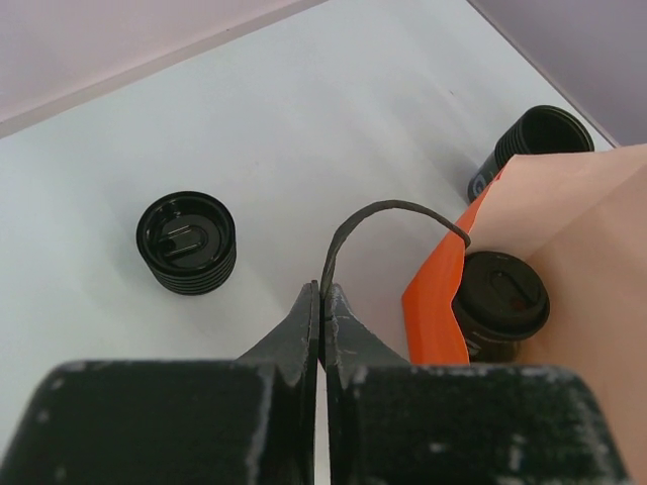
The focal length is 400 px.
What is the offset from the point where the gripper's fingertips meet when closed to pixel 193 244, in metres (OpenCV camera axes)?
(-0.130, -0.019, 0.240)

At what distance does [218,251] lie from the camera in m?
0.38

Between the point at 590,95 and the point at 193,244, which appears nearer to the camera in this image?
the point at 193,244

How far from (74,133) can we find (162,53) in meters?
0.16

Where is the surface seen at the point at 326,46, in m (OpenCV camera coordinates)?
(-0.001, -0.296, 0.584)

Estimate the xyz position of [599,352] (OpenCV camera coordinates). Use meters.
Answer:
(0.231, 0.090, 0.331)

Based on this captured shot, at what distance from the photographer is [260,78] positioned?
542mm

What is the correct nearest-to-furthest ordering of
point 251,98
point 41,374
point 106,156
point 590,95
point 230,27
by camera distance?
point 41,374
point 106,156
point 251,98
point 230,27
point 590,95

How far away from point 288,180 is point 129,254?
202 mm

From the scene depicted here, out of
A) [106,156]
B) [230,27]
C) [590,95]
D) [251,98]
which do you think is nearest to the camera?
[106,156]

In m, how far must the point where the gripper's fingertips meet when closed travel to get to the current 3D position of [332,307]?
0.03

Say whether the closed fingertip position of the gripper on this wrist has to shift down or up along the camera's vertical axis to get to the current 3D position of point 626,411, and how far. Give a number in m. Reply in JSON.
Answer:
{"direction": "down", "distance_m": 0.110}

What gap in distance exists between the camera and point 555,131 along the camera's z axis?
1.473ft

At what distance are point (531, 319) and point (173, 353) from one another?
347 millimetres

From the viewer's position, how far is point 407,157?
21.40 inches

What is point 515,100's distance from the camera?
0.62m

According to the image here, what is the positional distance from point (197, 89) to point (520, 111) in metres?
0.48

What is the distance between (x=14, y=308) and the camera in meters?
0.39

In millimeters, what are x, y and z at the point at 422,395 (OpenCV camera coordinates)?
(8, 12, 33)

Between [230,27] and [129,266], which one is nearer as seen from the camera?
[129,266]

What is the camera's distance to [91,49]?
18.31 inches

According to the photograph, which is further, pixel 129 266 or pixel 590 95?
pixel 590 95

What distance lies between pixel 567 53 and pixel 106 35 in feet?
2.35

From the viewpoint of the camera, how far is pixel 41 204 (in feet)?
1.41

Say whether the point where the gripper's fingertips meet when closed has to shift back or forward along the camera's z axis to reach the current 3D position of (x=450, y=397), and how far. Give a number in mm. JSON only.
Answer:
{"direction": "back", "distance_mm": 117}

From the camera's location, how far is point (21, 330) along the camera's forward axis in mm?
385

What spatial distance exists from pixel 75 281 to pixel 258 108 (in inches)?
11.89
